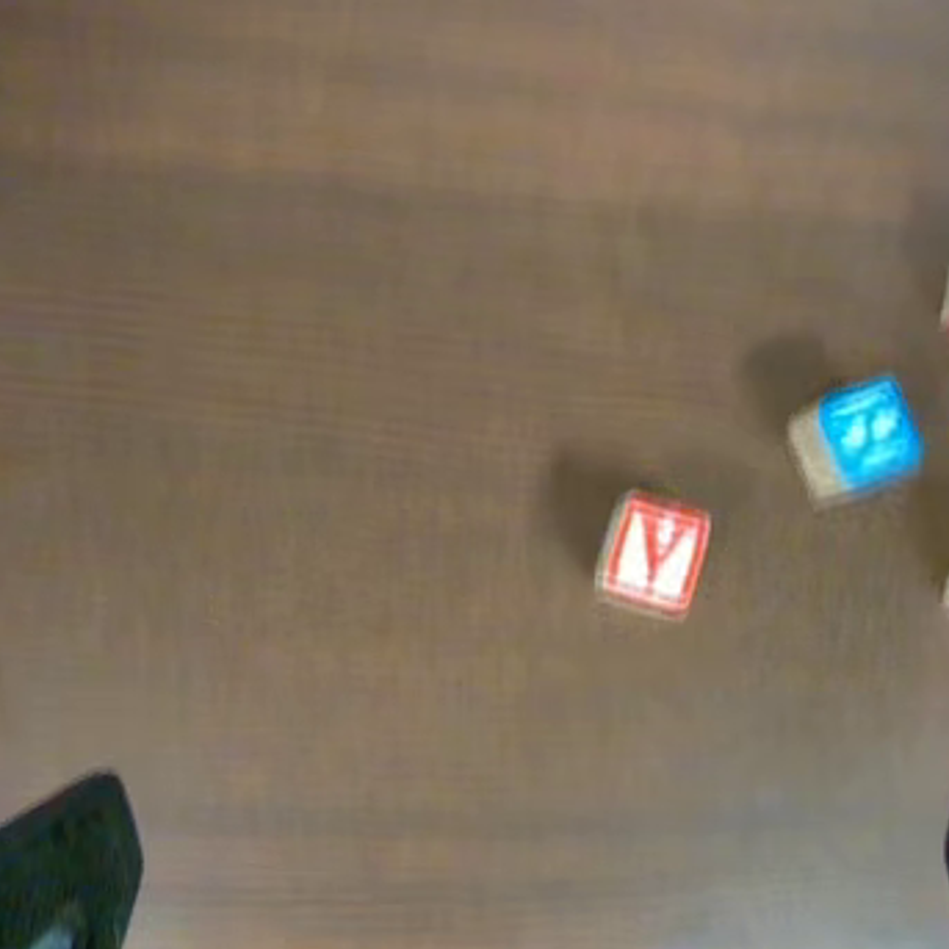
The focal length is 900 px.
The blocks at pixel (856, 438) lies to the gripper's right.
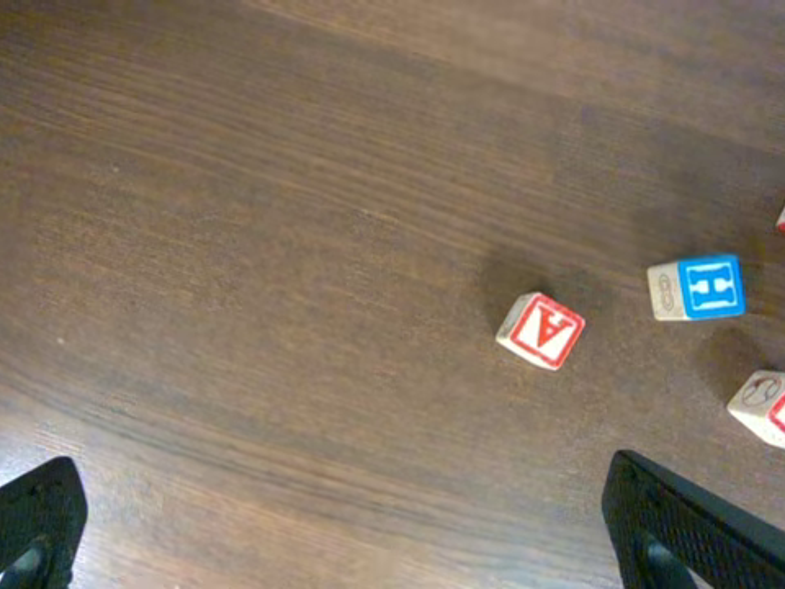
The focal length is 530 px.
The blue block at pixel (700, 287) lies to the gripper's right.
